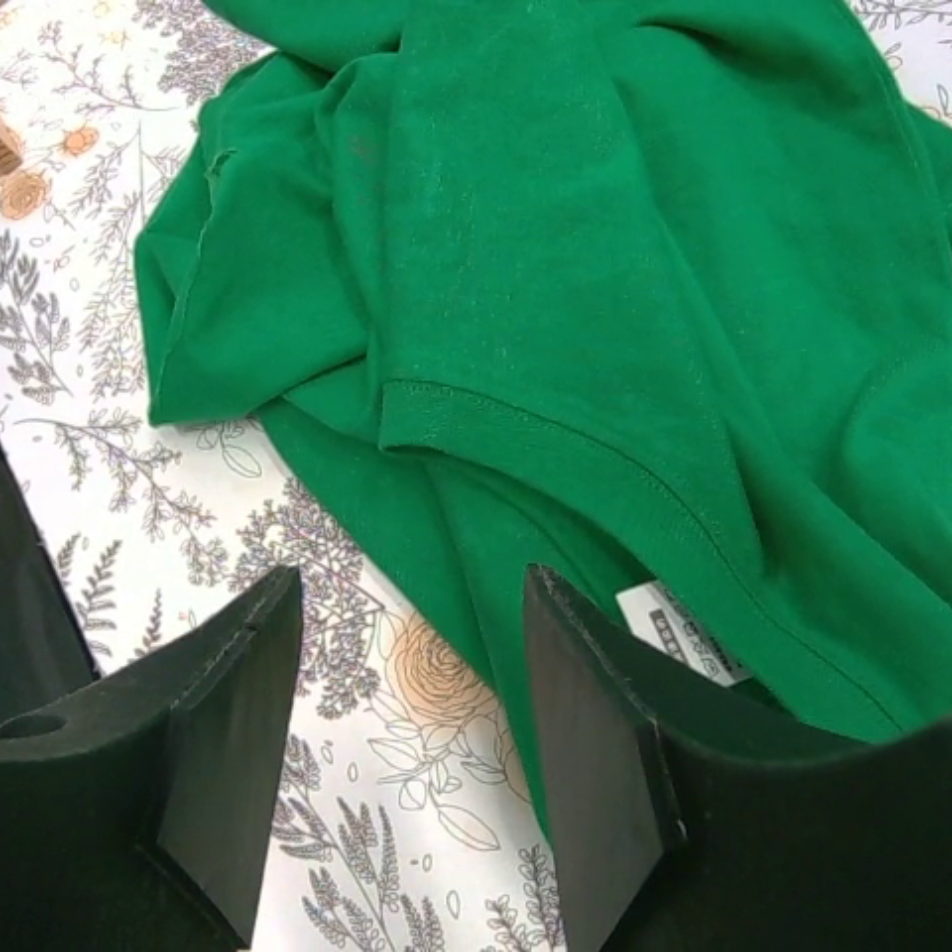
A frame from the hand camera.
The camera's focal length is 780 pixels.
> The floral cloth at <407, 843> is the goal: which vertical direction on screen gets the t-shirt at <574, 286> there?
down
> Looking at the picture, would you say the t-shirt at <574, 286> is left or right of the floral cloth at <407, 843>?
right
